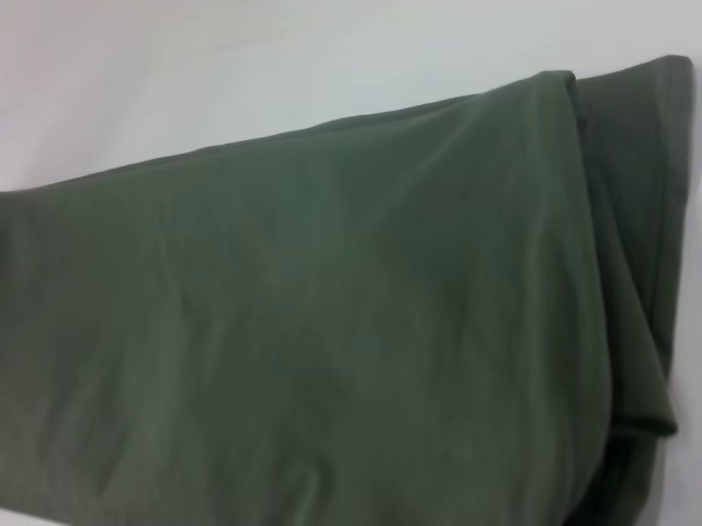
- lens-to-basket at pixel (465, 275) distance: not in the image
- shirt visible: yes
